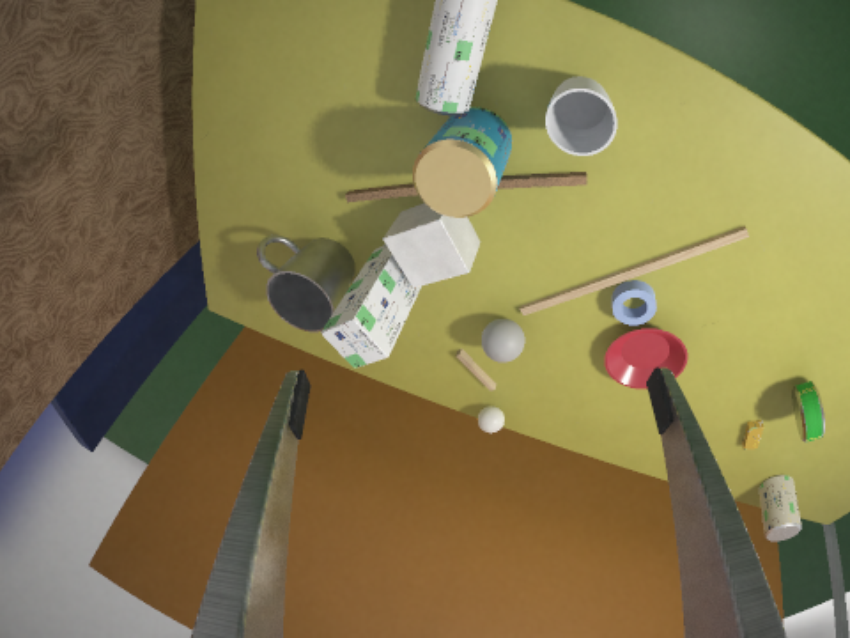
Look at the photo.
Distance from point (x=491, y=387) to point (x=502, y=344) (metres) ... 0.14
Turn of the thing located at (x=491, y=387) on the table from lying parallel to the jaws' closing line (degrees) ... 48
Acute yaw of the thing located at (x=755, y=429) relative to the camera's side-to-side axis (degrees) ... 69
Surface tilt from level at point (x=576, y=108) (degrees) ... 0
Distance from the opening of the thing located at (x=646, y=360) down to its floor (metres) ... 0.02
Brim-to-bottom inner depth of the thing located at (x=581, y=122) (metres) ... 0.06
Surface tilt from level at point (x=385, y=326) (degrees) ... 90
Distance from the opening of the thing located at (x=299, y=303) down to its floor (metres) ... 0.09
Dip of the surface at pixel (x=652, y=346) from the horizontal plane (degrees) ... 1
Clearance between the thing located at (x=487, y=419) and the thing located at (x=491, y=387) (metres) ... 0.04
